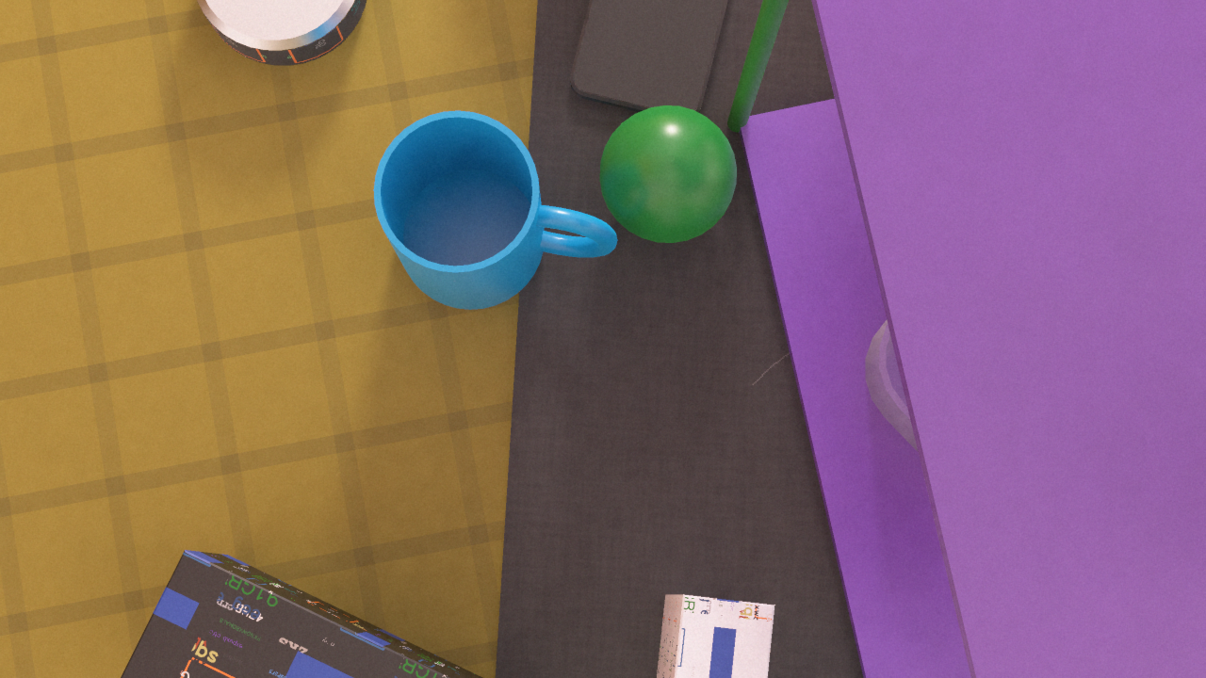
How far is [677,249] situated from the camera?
36.60 inches

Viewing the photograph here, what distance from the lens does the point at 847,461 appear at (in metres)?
0.91

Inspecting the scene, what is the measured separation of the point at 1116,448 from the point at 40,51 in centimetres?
58.5

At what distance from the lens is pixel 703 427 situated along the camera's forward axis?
3.010 feet

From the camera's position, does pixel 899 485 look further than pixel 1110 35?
Yes

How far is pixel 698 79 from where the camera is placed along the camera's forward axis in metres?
0.93

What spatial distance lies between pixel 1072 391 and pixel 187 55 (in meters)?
0.51

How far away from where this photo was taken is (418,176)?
901mm

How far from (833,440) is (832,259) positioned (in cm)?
9.0

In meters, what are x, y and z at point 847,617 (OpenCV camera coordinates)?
(0.119, 0.136, 0.905)

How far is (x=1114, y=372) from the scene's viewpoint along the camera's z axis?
2.106ft

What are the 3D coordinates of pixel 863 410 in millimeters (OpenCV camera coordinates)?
(128, 35, 910)

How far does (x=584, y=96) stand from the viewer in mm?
934

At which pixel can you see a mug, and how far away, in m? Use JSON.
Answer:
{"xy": [473, 211], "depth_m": 0.927}

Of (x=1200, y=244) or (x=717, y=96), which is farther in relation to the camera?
(x=717, y=96)

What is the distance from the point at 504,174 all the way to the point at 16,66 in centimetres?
25.7

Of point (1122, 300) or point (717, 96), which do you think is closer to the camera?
point (1122, 300)

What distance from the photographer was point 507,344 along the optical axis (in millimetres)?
925
